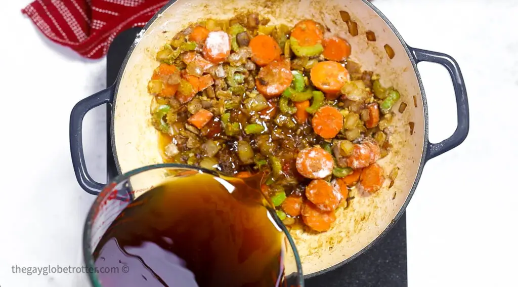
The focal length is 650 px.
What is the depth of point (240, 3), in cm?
60.1
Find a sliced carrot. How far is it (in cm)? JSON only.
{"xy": [329, 76], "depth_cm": 59.2}
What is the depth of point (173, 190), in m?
0.499
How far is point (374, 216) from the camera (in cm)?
57.9
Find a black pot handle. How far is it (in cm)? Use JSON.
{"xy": [459, 96], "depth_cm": 53.9}
